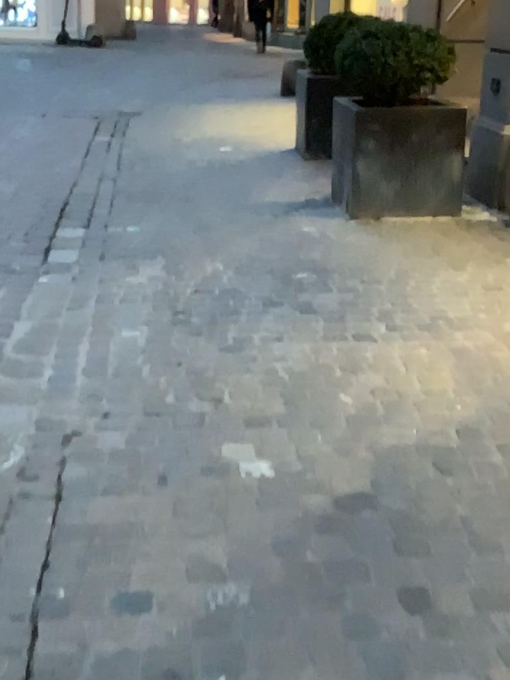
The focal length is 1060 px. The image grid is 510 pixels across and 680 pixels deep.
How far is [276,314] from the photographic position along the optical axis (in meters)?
3.98

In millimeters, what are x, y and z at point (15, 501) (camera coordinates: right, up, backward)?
(-581, -390, -2591)

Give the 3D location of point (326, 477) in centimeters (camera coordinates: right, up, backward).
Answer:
(18, -34, -275)

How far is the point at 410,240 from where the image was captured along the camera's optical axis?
4.98 m

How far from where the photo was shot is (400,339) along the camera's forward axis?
3.75 meters

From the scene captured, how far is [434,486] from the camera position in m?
2.71

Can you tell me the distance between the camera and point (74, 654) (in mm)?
2041

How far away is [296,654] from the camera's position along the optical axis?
2.06 m

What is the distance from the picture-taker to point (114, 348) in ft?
11.9

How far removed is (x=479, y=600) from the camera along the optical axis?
225 cm

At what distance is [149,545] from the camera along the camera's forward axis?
2412mm
